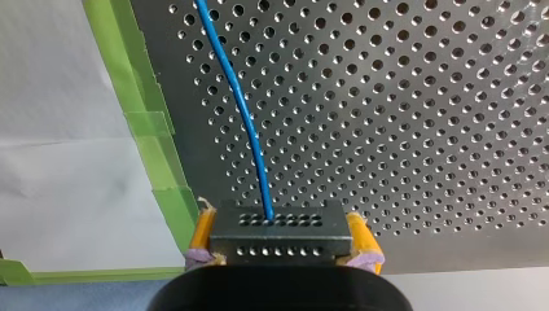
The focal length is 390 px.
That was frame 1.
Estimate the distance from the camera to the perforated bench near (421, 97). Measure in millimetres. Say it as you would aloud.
three hundred twenty-three millimetres
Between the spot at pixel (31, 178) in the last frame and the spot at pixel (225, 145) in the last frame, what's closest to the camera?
the spot at pixel (225, 145) in the last frame
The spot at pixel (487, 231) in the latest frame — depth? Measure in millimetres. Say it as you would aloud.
four hundred one millimetres
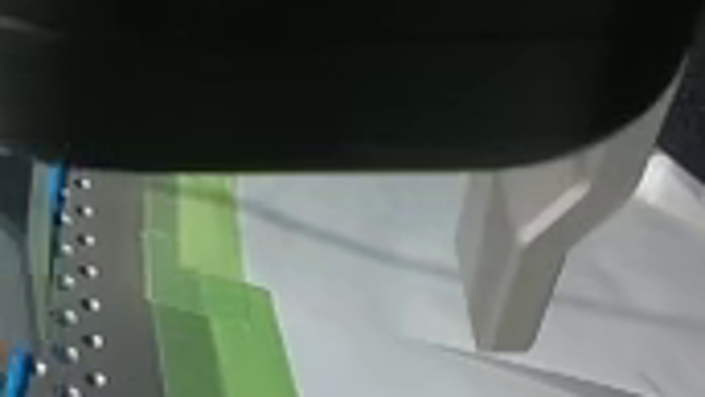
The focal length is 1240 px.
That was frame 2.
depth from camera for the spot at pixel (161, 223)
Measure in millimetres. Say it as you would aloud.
four hundred ninety-four millimetres
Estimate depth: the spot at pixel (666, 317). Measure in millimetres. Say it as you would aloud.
six hundred fifteen millimetres
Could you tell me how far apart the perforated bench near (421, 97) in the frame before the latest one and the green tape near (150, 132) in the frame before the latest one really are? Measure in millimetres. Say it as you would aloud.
two hundred forty-five millimetres
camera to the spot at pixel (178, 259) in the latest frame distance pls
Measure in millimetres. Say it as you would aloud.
four hundred seventy-six millimetres
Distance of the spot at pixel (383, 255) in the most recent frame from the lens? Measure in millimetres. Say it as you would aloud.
five hundred fifty-three millimetres
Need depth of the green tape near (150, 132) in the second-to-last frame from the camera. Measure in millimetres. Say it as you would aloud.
three hundred seventy millimetres
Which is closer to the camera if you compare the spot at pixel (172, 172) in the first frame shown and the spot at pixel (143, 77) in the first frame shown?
the spot at pixel (143, 77) in the first frame shown
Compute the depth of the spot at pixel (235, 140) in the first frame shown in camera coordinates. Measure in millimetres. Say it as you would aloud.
three hundred sixty-six millimetres
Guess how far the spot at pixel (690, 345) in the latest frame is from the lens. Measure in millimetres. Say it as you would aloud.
five hundred ninety-nine millimetres
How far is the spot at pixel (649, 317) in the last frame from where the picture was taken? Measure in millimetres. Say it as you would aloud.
six hundred eight millimetres
